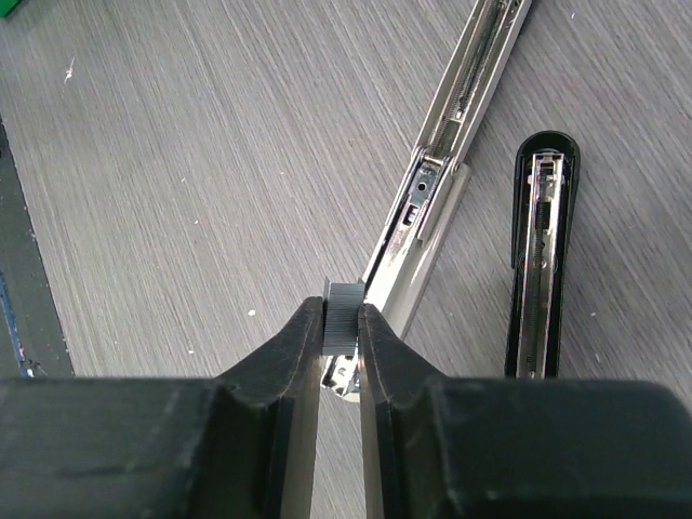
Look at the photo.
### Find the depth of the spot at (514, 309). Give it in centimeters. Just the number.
20.1

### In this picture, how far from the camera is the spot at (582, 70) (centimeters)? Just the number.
21.4

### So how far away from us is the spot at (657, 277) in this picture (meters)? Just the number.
0.200

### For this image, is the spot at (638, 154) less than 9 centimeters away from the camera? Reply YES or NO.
NO

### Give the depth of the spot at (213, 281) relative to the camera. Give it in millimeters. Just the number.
302

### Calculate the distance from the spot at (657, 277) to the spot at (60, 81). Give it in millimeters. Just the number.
469

